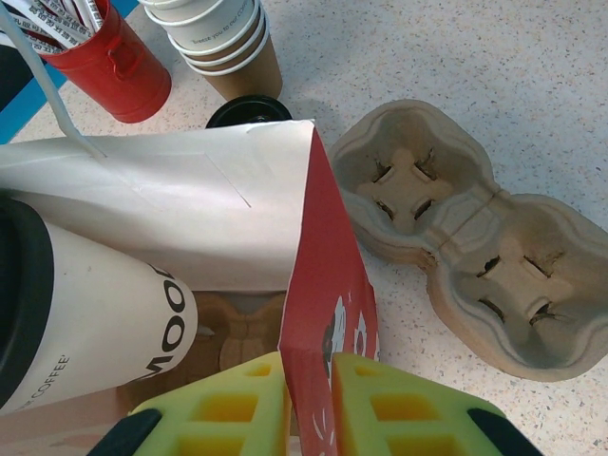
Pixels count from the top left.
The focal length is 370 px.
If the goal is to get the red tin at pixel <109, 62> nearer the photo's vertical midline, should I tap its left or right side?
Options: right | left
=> left
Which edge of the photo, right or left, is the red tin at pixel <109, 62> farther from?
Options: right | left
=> right
